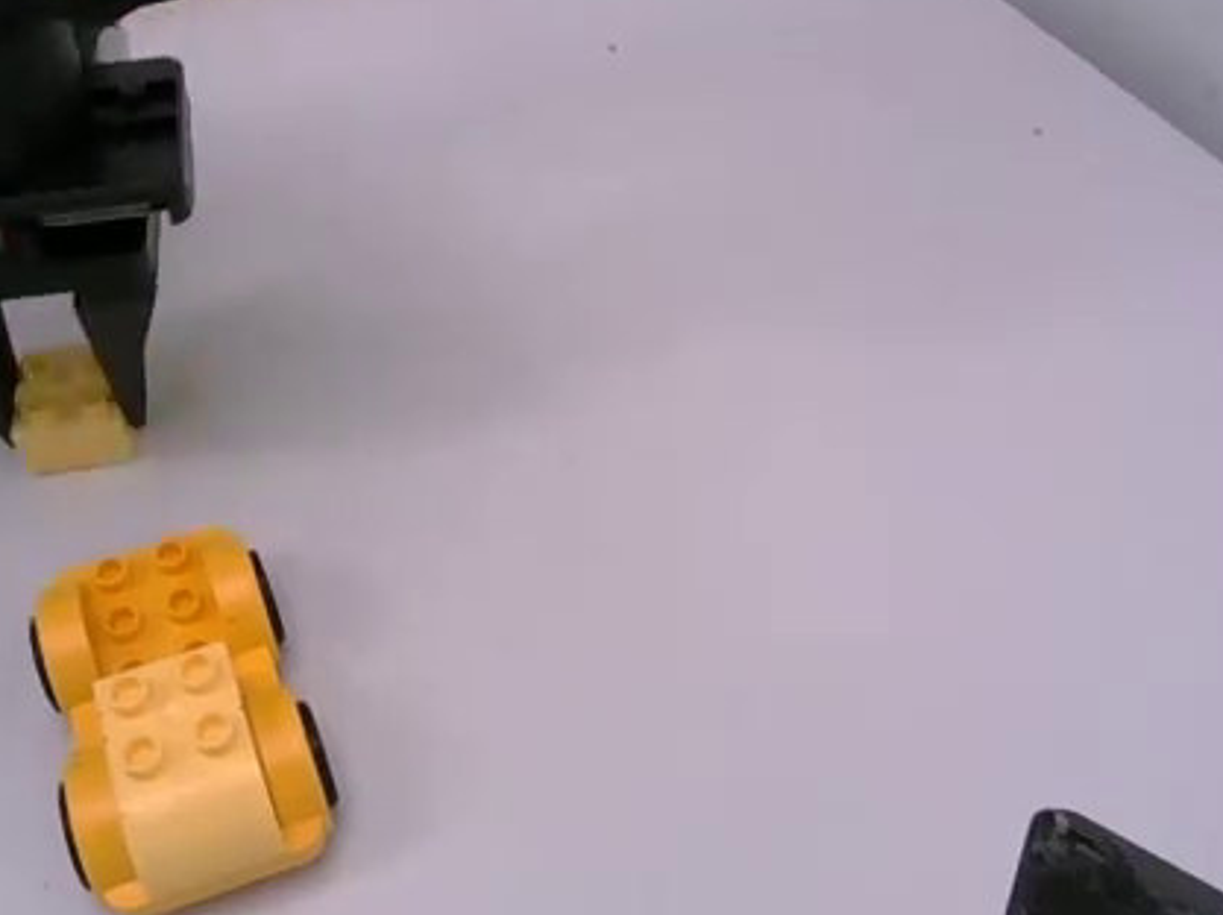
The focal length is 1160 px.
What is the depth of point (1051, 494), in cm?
34.1
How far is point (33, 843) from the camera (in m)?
0.281
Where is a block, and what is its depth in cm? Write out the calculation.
Position in the image: (68, 420)
Opposite edges: (59, 349), (79, 468)
Apparent span = √((79 − 59)² + (468 − 349)²) = 121 px
True span ≈ 3.7 cm
Distance from the camera = focal length × true span / apparent span = 1160 × 3.7 / 121 = 35.5 cm
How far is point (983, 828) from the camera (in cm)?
27.9
